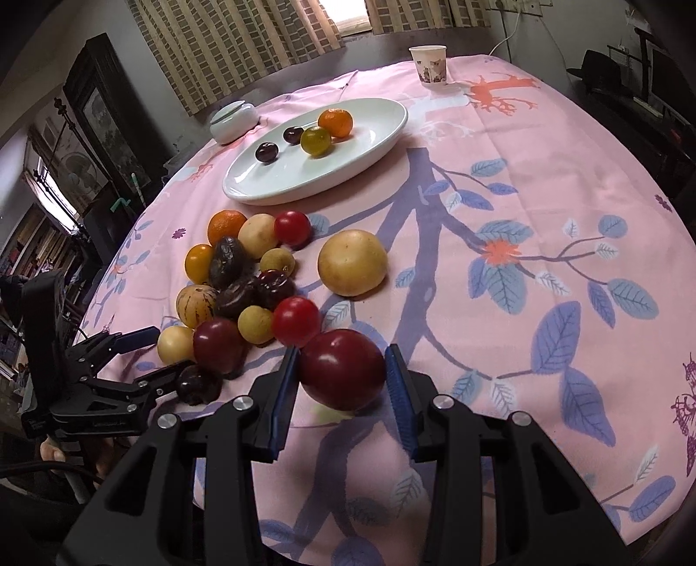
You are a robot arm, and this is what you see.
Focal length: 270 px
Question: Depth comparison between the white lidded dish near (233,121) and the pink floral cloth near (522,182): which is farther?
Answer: The white lidded dish

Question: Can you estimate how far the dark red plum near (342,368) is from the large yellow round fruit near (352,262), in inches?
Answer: About 2.9 in

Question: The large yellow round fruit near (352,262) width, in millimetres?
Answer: About 45 mm

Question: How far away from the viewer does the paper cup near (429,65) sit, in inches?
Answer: About 13.8 in

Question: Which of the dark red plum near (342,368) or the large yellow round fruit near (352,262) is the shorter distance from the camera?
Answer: The dark red plum

